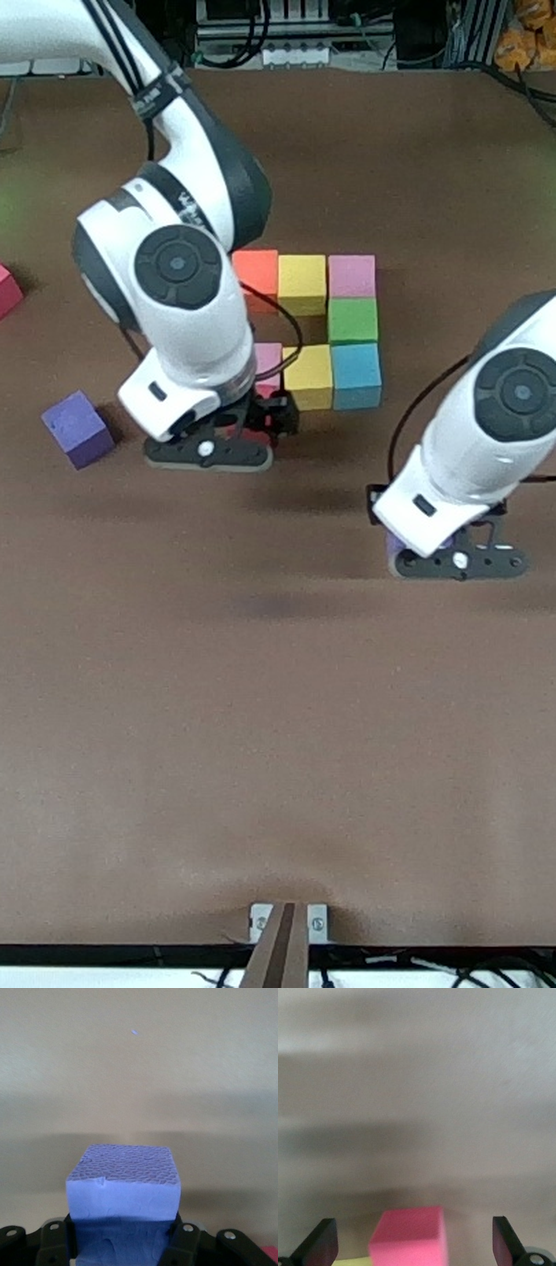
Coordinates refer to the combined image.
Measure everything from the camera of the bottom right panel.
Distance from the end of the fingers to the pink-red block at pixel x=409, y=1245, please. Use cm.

~5.9 cm

